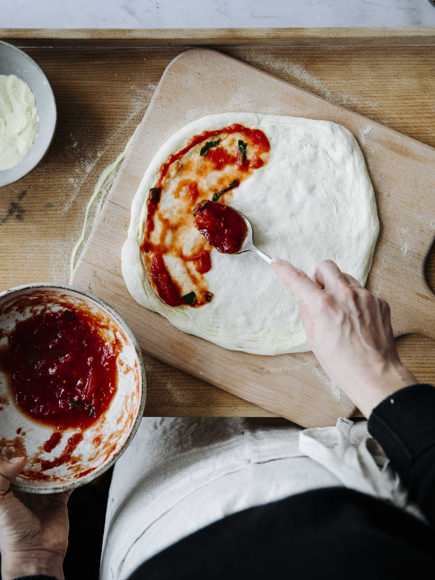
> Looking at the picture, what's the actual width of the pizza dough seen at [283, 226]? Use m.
approx. 0.27 meters
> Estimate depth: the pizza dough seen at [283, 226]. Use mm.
approx. 584 millimeters
